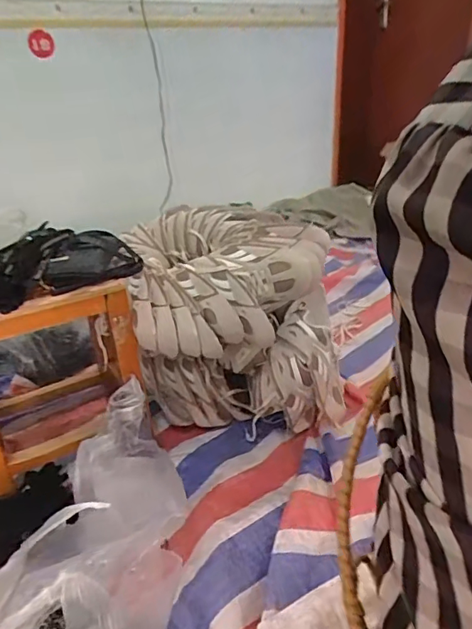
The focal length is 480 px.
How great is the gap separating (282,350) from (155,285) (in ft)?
0.921

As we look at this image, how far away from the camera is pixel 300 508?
83.9cm

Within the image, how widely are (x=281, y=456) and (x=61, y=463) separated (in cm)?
44.7

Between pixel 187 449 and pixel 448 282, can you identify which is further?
pixel 187 449

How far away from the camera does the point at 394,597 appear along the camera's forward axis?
196 millimetres

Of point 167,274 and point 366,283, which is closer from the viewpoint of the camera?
point 167,274

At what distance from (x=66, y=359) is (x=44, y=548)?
67.3cm

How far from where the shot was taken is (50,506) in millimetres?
882

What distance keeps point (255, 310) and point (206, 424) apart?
33.7 centimetres

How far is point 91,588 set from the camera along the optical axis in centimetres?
56.5

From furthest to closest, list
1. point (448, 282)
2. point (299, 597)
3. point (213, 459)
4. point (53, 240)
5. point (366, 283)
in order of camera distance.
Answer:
point (366, 283)
point (213, 459)
point (53, 240)
point (299, 597)
point (448, 282)

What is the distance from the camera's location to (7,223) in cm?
116.4

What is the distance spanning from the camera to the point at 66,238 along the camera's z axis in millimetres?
878

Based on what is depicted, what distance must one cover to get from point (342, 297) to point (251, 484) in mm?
864

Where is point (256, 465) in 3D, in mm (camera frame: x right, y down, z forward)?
(42, 309, 977)

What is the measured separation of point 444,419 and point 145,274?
81.9 cm

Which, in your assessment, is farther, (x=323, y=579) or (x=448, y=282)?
(x=323, y=579)

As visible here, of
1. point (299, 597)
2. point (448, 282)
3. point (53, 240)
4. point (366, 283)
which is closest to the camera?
point (448, 282)

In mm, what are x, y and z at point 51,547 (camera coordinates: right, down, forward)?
(-266, 337, 690)

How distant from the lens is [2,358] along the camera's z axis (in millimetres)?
1201

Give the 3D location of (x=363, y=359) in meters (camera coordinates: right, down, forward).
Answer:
(0.352, 0.124, 1.322)

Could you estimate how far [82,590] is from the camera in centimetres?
55.3

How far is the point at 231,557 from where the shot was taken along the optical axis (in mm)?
762
